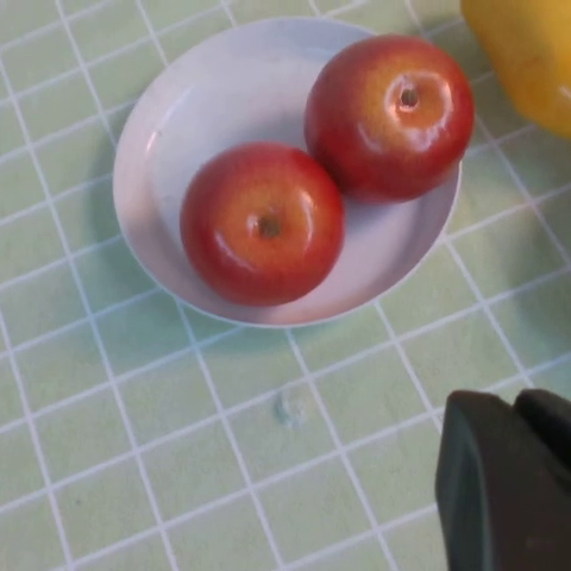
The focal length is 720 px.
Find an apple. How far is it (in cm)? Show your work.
Position in the image: (261, 207)
Edge pixels: (262, 140), (262, 305)
Span in the image = 305 − 140 = 165 px
True span ≈ 7.5 cm
Depth = focal length × true span ÷ span in the image = 720 × 7.5 ÷ 165 = 32.7 cm
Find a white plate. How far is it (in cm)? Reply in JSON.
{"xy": [239, 86], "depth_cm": 42.6}
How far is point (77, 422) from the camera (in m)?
0.379
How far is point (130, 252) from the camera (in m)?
0.406
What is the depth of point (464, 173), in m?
0.389
